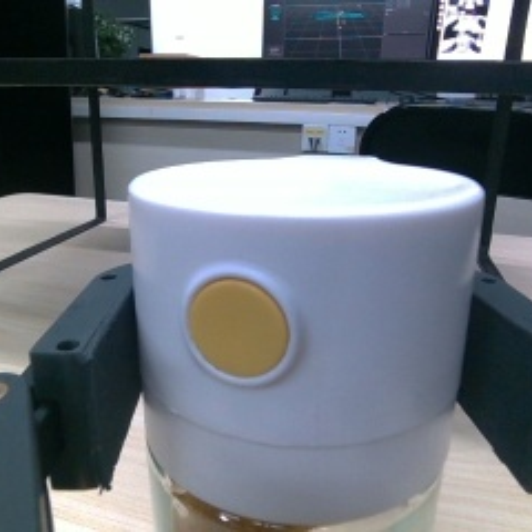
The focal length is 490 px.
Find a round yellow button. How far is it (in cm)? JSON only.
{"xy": [238, 326], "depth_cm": 7.0}
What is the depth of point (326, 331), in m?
0.069
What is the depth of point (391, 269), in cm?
6.8
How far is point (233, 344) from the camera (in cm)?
7.1
